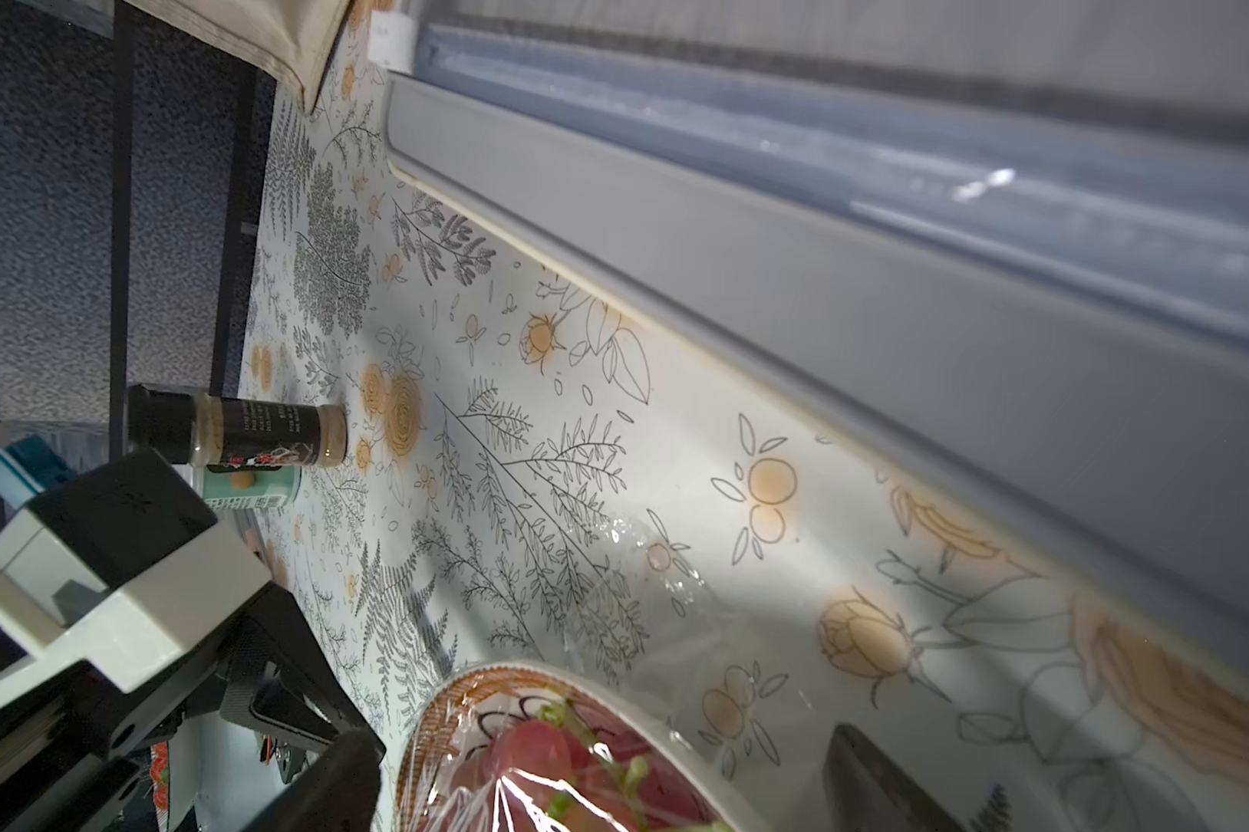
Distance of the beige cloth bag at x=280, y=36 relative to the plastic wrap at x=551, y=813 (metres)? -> About 0.47 m.
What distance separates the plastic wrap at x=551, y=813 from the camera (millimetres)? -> About 123 mm.
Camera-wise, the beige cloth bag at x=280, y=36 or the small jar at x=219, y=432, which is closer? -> The small jar.
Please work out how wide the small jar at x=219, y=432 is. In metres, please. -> About 0.04 m.
